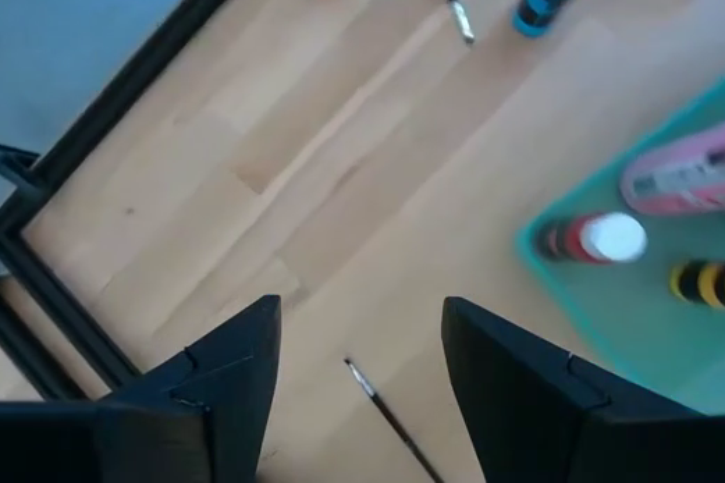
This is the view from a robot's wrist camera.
The big pink bottle at (696, 176) sideways from the fingers: how far? Give it in cm.

21.0 right

distance left right from fingers to the small red-labelled paint bottle at (597, 238)? Give it in cm.

15.2 right

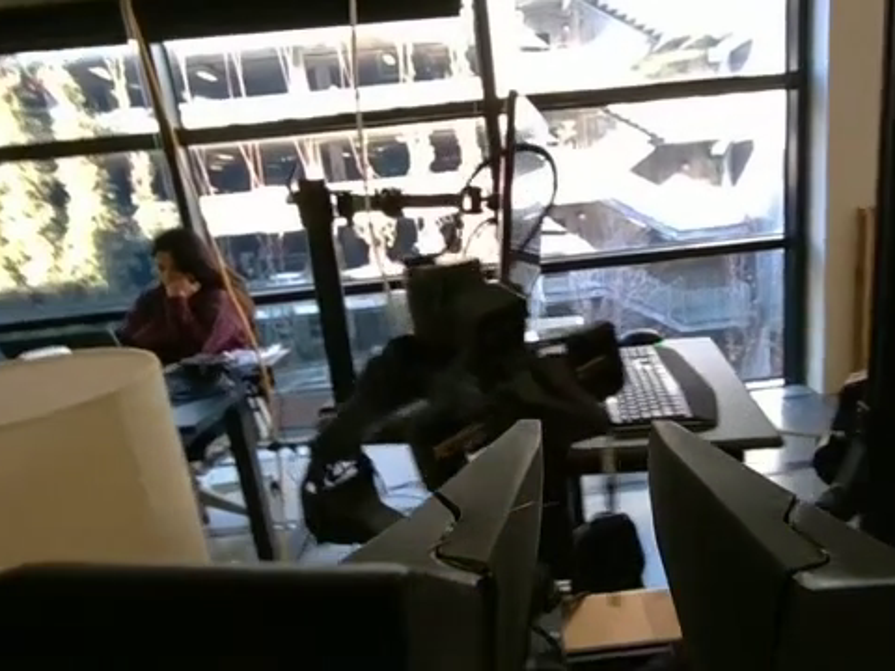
The white lamp at (60, 468) sideways from the fingers: how far? Give it in cm.

29.0 left

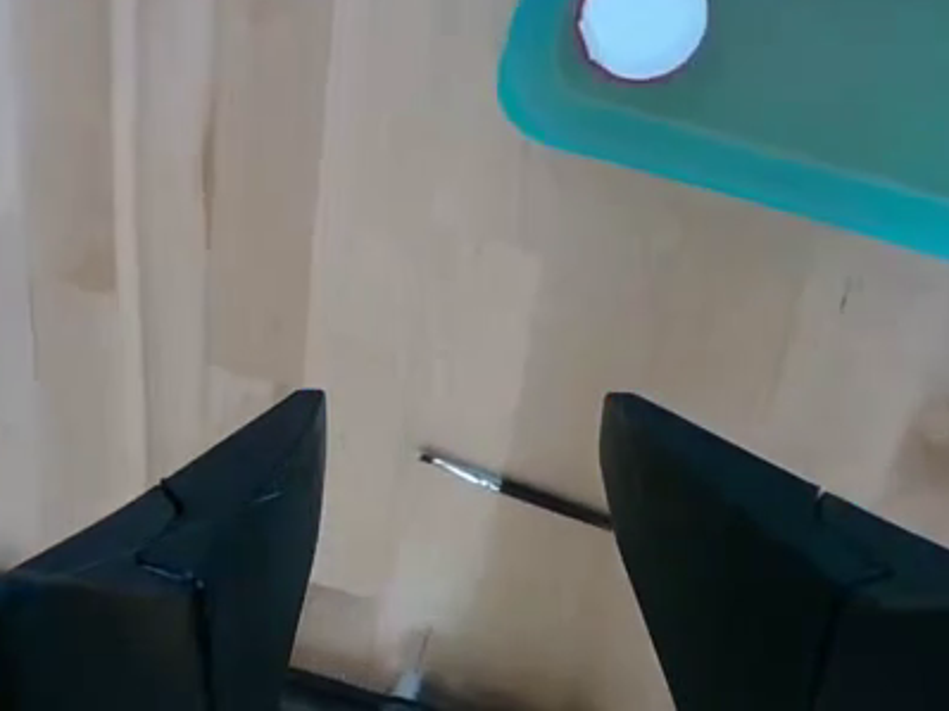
The white cap at (645, 13) sideways from the fingers: how far? Give it in cm.

4.7 right

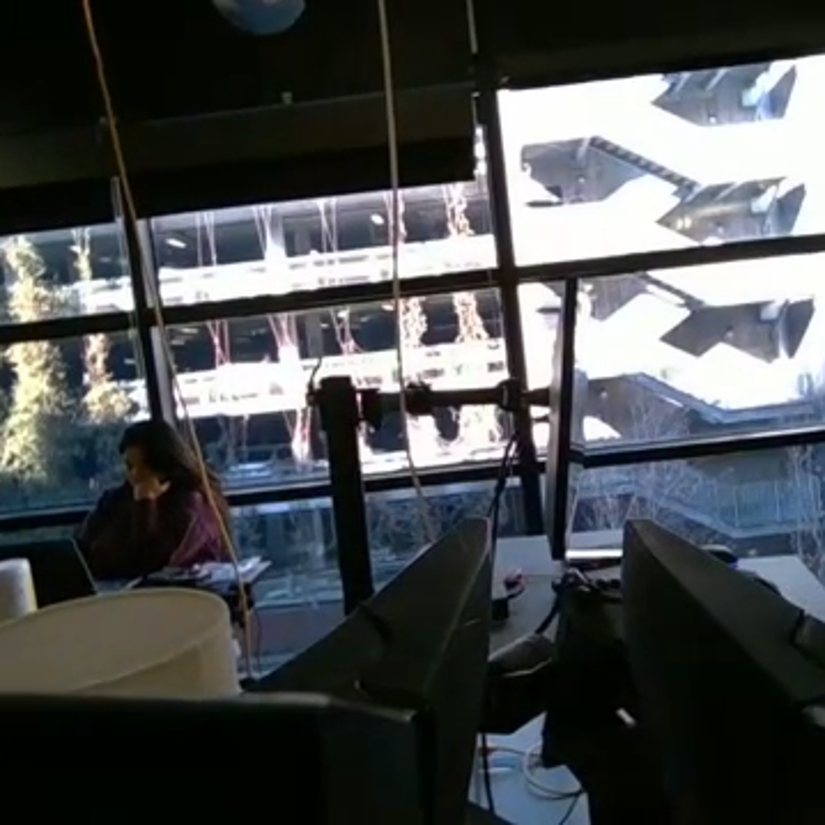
The white cylinder at (127, 644) sideways from the fingers: how far? Give it in cm.

23.4 left

